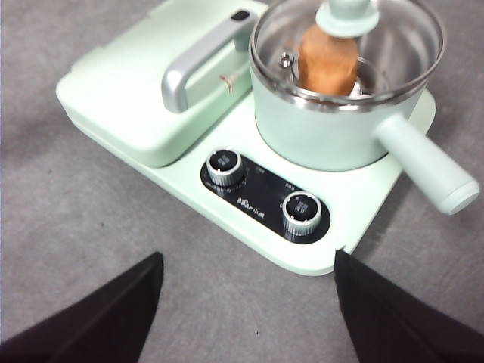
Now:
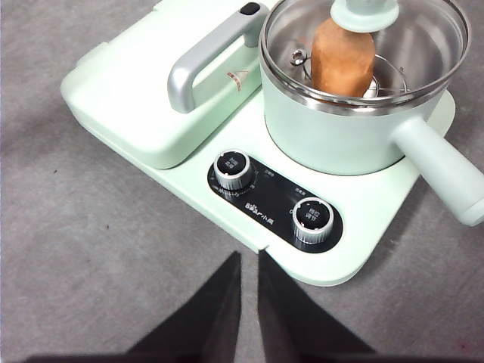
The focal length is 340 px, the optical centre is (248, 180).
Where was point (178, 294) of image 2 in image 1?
[173, 288]
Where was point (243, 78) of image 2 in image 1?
[234, 80]
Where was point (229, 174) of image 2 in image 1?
[221, 170]
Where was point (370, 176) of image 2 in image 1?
[356, 171]
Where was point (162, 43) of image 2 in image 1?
[156, 47]
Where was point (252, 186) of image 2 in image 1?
[243, 182]
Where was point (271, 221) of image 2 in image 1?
[262, 214]
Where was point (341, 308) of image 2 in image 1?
[330, 298]
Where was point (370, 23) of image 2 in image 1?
[353, 28]
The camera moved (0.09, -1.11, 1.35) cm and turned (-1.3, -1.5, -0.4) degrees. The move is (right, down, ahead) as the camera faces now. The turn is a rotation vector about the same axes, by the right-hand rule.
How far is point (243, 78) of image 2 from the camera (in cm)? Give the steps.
In image 1: (234, 80)
Lens distortion: small
Corrected for the turn = (234, 80) rotated by (1.3, 1.5, 0.4) degrees = (244, 72)
Disparity in y = 72 - 78 = -6 px, too small to triangulate
Depth by eye ≈ 34.9 cm
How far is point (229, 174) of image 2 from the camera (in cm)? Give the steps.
In image 1: (221, 170)
Lens distortion: small
Corrected for the turn = (221, 170) rotated by (1.3, 1.5, 0.4) degrees = (230, 162)
Disparity in y = 162 - 174 = -12 px
Pixels from centre = 162 - 180 = -18 px
Depth = (focal length × move down - pixels from centre × move ahead) / disparity = (340 × (-1.11) - (-18) × 1.35) / (-12) = (-377.4 - (-24.3)) / (-12) = -353.1 / (-12) = 29.4 cm
